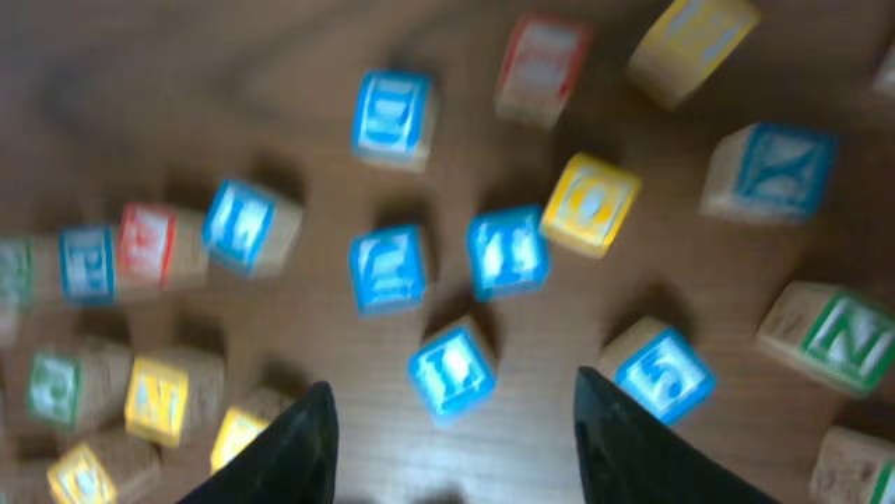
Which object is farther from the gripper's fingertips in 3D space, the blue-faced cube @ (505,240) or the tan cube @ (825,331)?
the tan cube
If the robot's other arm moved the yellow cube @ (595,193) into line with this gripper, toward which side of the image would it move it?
left
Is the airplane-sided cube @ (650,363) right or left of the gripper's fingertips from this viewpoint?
right
